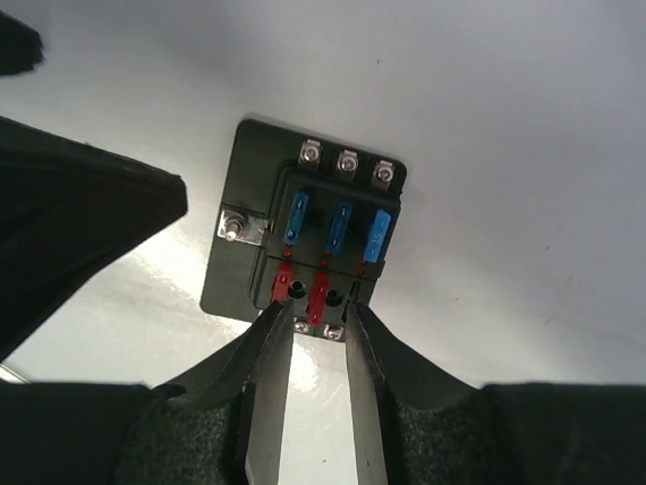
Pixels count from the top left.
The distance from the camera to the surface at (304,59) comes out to 0.169 m.
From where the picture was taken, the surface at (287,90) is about 0.172 m away.
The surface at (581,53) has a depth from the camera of 0.174 m.
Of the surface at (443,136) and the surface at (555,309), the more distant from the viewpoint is the surface at (555,309).
